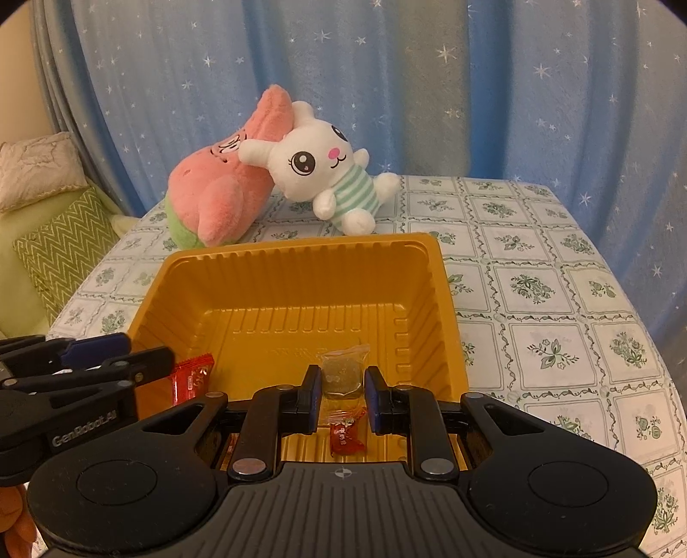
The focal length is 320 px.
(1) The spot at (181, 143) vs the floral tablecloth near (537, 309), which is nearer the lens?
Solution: floral tablecloth near (537, 309)
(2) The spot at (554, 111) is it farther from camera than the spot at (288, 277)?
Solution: yes
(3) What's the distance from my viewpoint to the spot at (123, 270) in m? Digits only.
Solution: 0.418
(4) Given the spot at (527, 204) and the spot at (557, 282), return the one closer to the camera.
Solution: spot at (557, 282)
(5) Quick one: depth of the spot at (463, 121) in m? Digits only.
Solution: 0.442
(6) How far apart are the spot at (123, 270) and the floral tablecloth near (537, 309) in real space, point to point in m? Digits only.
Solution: 0.562
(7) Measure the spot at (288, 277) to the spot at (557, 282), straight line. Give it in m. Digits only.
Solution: 0.297
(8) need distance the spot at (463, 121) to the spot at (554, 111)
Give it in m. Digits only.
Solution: 0.188
